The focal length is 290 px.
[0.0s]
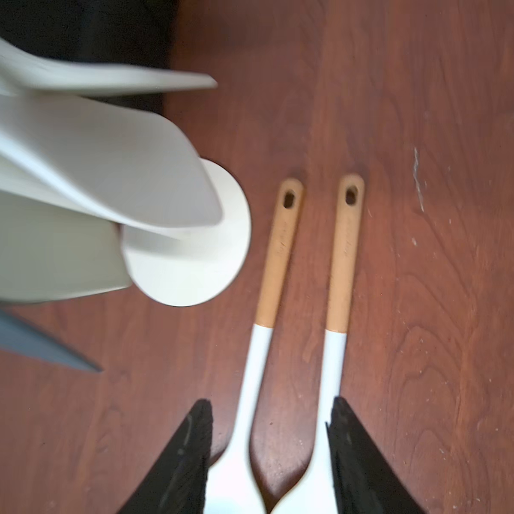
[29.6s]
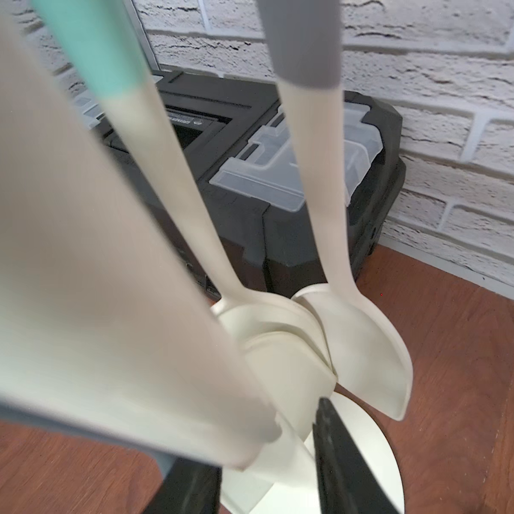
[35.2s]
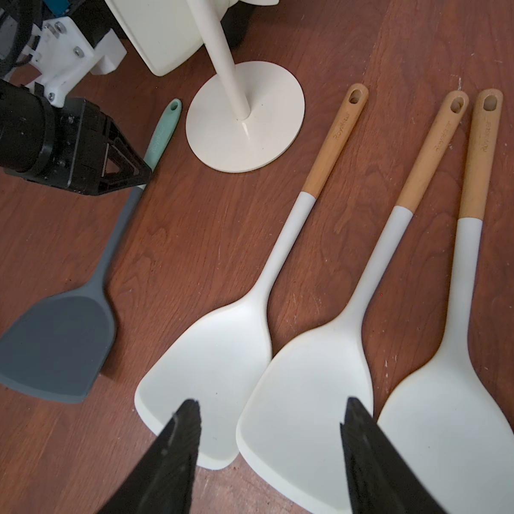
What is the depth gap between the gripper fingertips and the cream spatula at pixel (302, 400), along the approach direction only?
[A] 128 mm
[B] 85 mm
[B]
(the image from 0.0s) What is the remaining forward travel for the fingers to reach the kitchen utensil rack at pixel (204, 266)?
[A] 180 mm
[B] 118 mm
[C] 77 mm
[A]
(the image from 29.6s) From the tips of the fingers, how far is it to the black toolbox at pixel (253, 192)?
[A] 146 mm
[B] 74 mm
[A]
